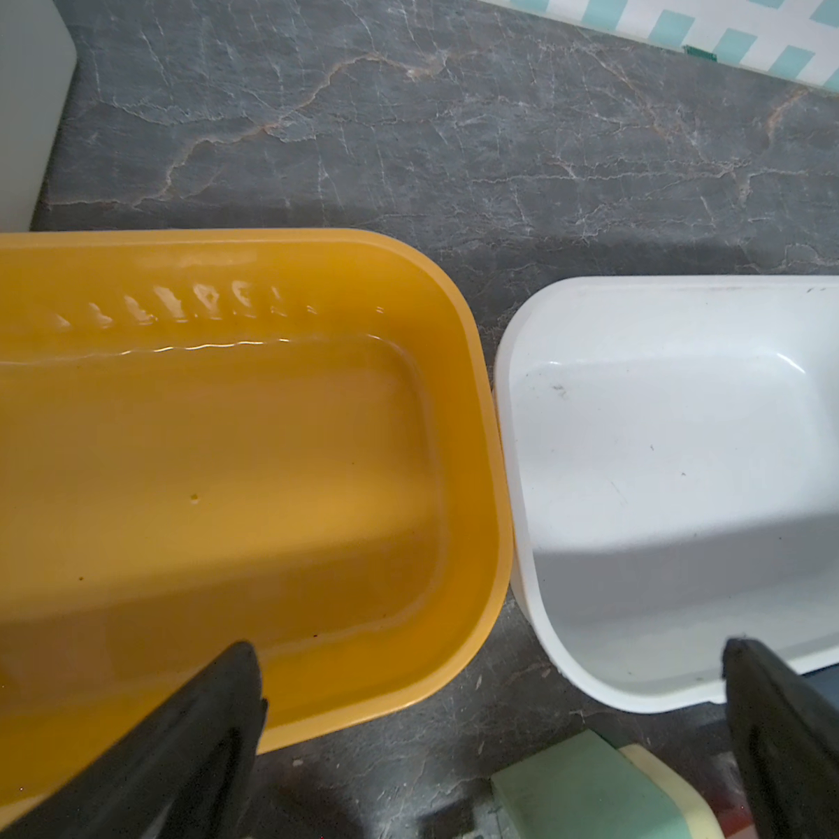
### What distance along the pointing axis separates the jaws from the green sharpener, in cm? Digits only.
3.0

### Please report the left/right offset of the green sharpener from the gripper. In cm, please.
3.4 to the right

### In the wrist cam, what up/down offset separates the end effector's pointing axis from the green sharpener, in cm?
10.5 down

